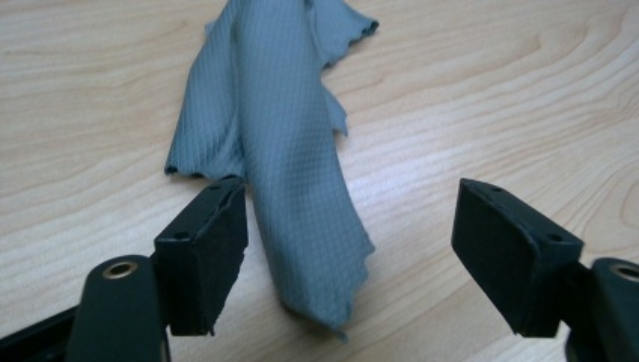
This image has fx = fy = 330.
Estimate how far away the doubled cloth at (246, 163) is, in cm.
14.6
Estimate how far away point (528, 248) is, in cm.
6.7
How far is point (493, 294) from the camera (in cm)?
7.9
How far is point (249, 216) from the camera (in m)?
0.13
